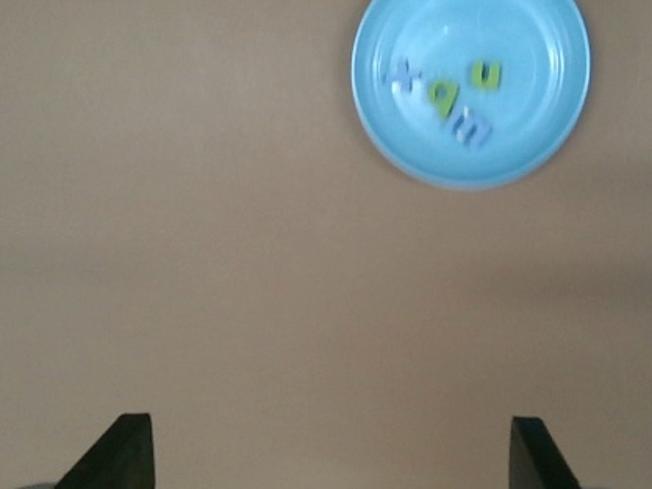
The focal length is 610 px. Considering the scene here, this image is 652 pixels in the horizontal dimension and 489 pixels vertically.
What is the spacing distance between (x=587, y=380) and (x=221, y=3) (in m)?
0.488

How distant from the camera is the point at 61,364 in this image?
25.92 inches

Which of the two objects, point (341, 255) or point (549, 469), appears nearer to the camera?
point (549, 469)

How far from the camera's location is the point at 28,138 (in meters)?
0.613

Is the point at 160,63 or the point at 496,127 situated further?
the point at 160,63

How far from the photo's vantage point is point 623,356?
54.8 cm

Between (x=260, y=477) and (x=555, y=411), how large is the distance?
0.307 meters

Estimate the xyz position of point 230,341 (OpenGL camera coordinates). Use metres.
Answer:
(-0.094, -0.096, -0.618)

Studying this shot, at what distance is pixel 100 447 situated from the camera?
0.137 meters

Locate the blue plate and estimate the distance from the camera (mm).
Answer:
[537, 14], 490 mm

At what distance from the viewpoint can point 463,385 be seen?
582mm

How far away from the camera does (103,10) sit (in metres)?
0.573

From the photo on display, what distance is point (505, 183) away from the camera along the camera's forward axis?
21.07 inches

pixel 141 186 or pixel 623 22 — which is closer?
pixel 623 22

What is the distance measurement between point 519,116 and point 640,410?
300 millimetres

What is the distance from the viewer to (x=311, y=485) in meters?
0.634

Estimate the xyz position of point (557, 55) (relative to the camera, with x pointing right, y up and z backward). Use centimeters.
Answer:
(19.6, 16.0, -49.3)

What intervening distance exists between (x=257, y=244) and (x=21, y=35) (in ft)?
0.995
